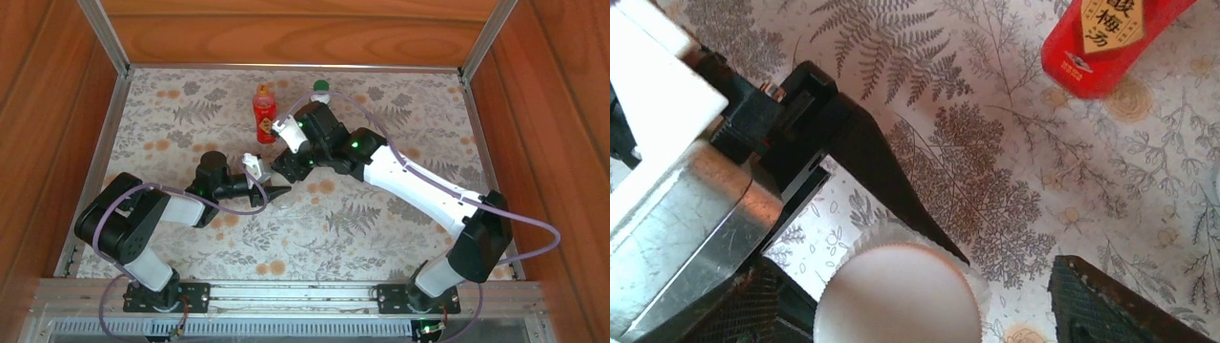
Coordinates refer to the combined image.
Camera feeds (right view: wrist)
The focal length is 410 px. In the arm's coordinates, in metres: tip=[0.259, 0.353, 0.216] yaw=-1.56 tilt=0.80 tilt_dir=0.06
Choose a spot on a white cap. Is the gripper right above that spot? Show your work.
White cap: at (895, 318)
Going straight down, the gripper lands at: (913, 279)
Offset right in the picture ~ -0.004 m
Offset up in the picture ~ -0.009 m
Picture right, in the arm's axes = (cos(yaw), sin(yaw)) = (cos(-1.56), sin(-1.56)) = (0.011, -1.000)
Picture up, in the arm's axes = (-sin(yaw), cos(yaw)) = (1.000, 0.011)
Move = offset right * picture right + offset up * picture up = -0.004 * (0.011, -1.000) + (-0.009) * (1.000, 0.011) = (-0.009, 0.004) m
New position = tip + move = (0.259, 0.353) + (-0.009, 0.004) = (0.250, 0.357) m
Length of the move = sqrt((-0.009)**2 + 0.004**2) = 0.010 m
Lined up (within 0.02 m)? 0.010 < 0.02, so yes
